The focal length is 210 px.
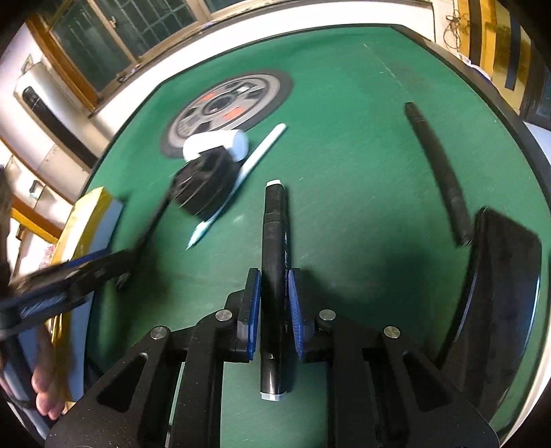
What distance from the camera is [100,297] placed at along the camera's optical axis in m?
0.18

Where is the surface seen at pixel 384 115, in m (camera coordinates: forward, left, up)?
(0.169, -0.111, 0.109)

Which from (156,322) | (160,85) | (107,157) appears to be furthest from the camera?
(160,85)

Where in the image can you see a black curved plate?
[496, 293]

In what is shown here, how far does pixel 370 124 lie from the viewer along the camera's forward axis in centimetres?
16.9

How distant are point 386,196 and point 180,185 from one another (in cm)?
15.7

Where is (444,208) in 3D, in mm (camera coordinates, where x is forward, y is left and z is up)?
(113, -121, 12)

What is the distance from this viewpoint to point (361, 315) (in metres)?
0.10

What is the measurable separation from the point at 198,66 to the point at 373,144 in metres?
0.65

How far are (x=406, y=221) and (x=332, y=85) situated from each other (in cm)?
20.1

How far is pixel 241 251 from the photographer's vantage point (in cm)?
15.0

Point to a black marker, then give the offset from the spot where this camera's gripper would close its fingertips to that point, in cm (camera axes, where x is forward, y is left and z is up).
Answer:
(274,255), offset (0.1, -0.1, 1.8)

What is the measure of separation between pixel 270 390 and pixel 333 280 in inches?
2.95

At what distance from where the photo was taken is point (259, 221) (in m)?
0.16

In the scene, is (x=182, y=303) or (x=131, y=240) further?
(x=131, y=240)

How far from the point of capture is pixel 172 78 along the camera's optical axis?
562 mm

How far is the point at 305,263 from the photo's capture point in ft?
0.43

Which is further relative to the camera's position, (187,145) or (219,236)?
(187,145)

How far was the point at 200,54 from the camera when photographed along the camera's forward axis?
0.93 meters
